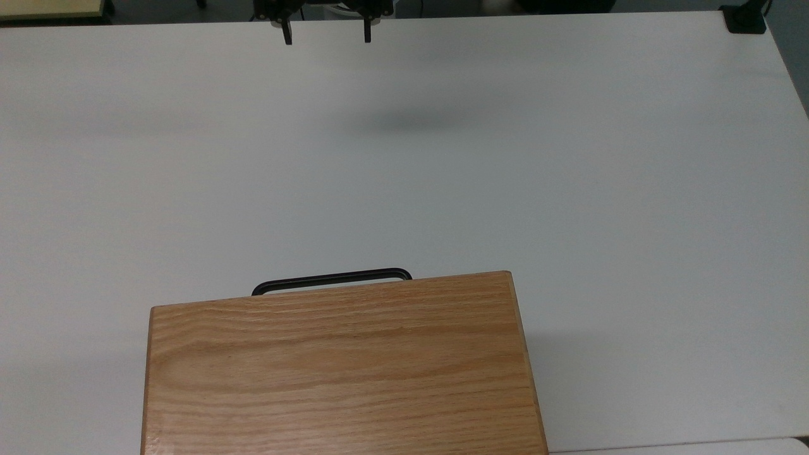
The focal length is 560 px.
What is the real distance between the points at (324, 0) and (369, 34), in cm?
7.6
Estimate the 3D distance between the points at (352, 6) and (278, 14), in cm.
8.4
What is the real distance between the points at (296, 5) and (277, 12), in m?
0.029
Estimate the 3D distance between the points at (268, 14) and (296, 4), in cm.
4.2
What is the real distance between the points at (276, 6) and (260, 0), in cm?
2.7
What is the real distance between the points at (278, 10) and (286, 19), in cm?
2.0
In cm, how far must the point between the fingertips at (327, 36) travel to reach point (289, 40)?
4.6
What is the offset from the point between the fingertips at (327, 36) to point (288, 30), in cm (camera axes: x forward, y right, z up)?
-2.5, -4.2, -0.2
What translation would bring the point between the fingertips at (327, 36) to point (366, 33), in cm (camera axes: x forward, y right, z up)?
-1.5, 4.7, -0.1
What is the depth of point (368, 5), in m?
0.633
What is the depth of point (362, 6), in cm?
62.0
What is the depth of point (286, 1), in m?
0.610
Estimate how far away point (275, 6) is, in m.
0.627
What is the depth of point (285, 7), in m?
0.608
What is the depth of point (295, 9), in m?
0.610
